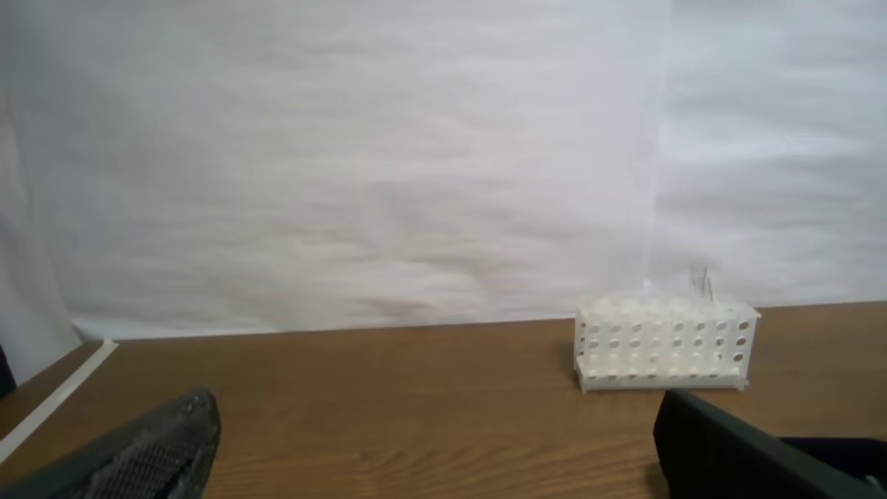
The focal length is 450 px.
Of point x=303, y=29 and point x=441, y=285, point x=441, y=285 is lower.
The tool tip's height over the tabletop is 26 cm.
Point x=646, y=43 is 38 cm above the tabletop.
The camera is 32 cm above the tabletop.
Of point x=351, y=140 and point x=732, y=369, point x=351, y=140 is higher.
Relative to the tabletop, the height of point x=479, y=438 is 0 cm.
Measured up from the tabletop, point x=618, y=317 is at 9 cm.
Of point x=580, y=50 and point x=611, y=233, point x=611, y=233 is lower.
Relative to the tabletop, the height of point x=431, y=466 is 0 cm.
